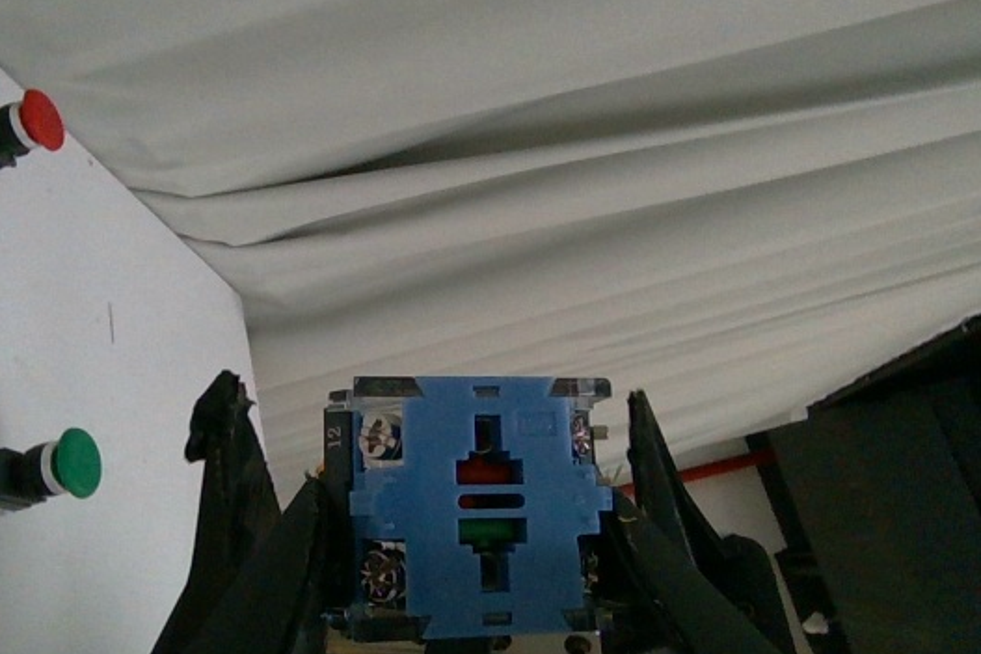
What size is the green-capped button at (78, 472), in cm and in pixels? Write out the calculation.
Physical size ≈ 3.6 cm
Edges: (78, 429), (78, 496)
Size in pixels = 496 − 429 = 67 px
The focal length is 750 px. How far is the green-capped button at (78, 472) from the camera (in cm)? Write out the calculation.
Distance = focal length × physical size ÷ size in pixels = 750 × 3.6 ÷ 67 = 40.3 cm
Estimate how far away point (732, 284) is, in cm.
108.2
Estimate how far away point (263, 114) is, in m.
0.62
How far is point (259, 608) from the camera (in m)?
0.07
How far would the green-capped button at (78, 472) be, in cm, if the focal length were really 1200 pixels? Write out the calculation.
Distance = focal length × physical size ÷ size in pixels = 1200 × 3.6 ÷ 67 = 64.5 cm
